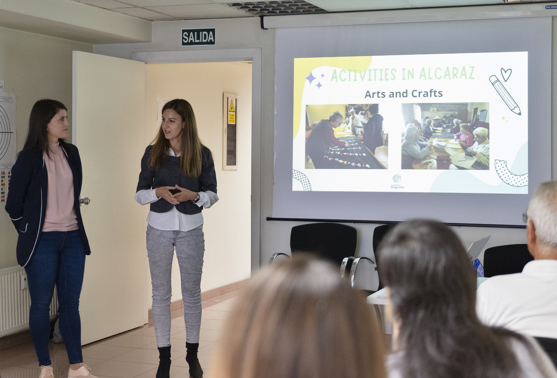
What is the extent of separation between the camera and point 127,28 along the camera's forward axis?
15.8 ft

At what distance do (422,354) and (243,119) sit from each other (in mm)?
5900

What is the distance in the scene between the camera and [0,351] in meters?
4.43

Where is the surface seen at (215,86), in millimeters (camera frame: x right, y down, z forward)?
(-689, -1117, 6266)

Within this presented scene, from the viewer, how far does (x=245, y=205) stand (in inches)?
271

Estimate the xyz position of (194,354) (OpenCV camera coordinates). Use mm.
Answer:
(-551, 1085, 3762)

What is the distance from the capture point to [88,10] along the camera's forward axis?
14.6ft

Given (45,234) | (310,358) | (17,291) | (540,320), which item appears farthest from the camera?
(17,291)

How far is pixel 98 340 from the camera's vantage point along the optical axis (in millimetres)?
4723

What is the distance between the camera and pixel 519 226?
14.2 feet

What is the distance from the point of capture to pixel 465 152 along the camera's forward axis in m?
4.46

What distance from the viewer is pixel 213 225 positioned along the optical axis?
20.4 feet

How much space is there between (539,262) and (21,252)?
296cm

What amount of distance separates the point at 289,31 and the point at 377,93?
0.89m

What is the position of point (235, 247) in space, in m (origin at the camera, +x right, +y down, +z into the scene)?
(-0.51, 0.68, 6.70)

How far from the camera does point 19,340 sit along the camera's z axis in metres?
4.61

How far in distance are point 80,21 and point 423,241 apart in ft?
12.9

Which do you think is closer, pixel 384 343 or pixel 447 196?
pixel 384 343

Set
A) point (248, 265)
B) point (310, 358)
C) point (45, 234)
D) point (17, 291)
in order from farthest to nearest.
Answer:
point (248, 265)
point (17, 291)
point (45, 234)
point (310, 358)

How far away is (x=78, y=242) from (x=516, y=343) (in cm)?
307

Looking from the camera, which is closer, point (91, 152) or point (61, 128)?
point (61, 128)

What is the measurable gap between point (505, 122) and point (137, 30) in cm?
311

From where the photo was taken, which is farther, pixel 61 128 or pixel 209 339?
pixel 209 339
